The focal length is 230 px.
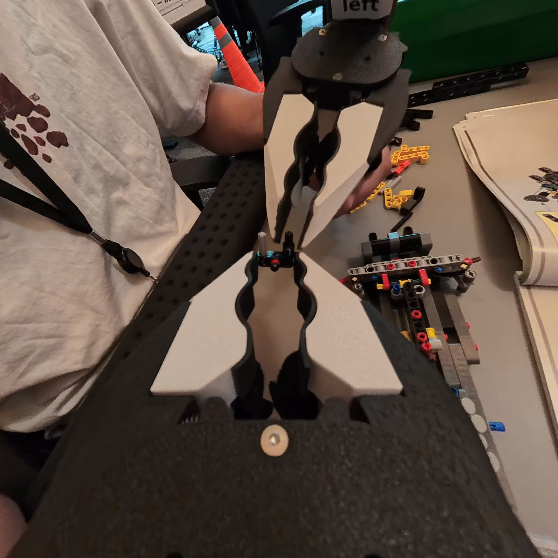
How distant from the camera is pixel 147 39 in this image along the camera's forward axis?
28.6 cm

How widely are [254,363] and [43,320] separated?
25.5 cm

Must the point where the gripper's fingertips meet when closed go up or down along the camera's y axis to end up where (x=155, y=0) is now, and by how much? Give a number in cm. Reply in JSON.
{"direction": "up", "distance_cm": 58.8}

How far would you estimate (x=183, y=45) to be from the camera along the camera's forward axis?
311 millimetres

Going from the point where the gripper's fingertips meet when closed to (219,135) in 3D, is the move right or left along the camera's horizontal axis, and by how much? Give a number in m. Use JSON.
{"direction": "left", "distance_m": 0.092}

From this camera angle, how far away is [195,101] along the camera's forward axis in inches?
13.27

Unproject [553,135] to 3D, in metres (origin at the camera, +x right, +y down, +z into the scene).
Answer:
(0.293, -0.153, 0.250)

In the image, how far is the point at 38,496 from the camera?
0.612 ft

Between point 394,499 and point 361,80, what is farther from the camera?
point 361,80

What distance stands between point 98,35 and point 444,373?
45.6cm

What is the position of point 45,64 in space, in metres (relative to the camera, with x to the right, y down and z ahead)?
(-0.216, -0.198, 0.216)

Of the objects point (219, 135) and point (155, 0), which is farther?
point (155, 0)

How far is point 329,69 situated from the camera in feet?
0.508

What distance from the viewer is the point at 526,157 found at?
0.802 ft

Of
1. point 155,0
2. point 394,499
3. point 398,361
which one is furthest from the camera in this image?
point 155,0

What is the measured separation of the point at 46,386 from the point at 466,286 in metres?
0.417

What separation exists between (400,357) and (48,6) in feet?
1.332

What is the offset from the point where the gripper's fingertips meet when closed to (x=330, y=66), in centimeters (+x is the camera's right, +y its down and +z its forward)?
(3.5, -12.6, 0.3)

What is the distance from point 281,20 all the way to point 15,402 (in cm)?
130.6

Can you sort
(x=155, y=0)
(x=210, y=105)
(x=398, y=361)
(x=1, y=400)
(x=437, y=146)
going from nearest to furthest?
(x=398, y=361), (x=1, y=400), (x=437, y=146), (x=210, y=105), (x=155, y=0)

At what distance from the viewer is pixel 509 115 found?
0.286 meters

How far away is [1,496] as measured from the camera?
0.184 meters

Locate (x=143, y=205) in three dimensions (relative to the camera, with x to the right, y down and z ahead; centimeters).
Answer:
(-17.3, -9.4, 29.9)

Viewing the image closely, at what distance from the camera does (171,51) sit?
303mm

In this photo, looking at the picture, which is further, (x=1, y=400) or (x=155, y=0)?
(x=155, y=0)

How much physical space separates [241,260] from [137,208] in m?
0.245

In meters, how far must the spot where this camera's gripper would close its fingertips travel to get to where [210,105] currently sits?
0.334
